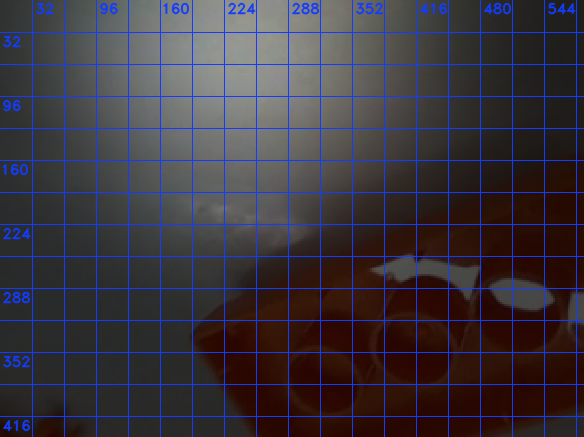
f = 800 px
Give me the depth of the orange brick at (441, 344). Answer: 114 millimeters.
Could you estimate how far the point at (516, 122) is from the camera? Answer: 108 millimeters.
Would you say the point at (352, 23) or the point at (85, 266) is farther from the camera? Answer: The point at (85, 266).
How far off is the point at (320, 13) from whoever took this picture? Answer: 112 millimeters.
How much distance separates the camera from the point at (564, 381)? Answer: 108 millimeters.
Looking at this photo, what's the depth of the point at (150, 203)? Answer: 134 millimeters.
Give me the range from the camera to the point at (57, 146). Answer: 136 millimeters.
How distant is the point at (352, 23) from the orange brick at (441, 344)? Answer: 47 millimeters.
